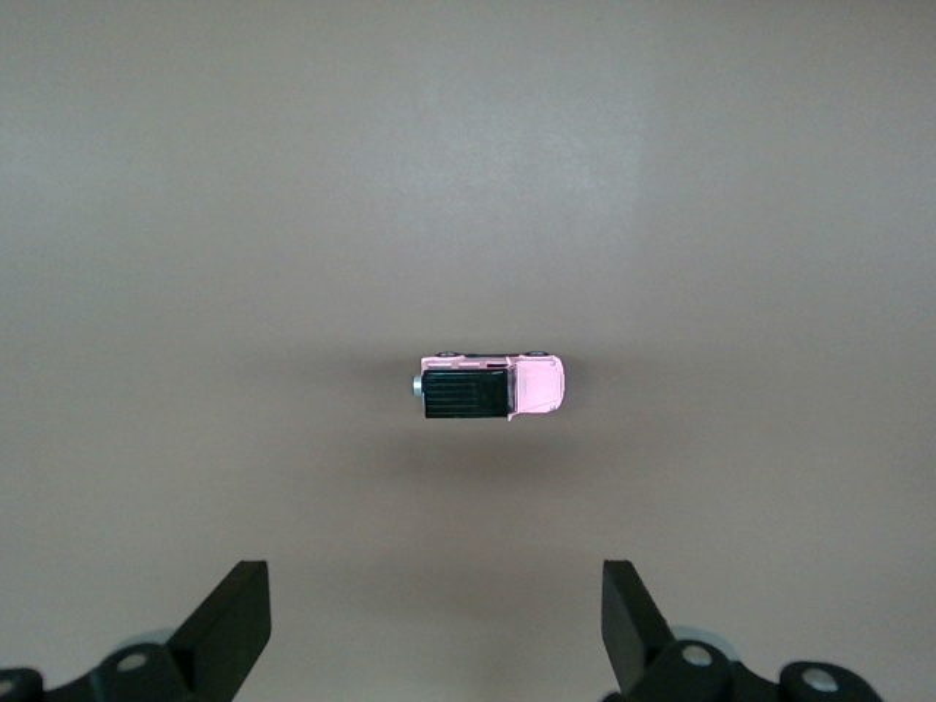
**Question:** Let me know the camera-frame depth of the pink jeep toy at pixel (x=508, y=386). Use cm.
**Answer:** Approximately 47.2cm.

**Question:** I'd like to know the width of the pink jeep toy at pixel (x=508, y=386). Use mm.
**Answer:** The pink jeep toy at pixel (x=508, y=386): about 52mm.

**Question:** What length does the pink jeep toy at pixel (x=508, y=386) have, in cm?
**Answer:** I'd say 12.8cm.

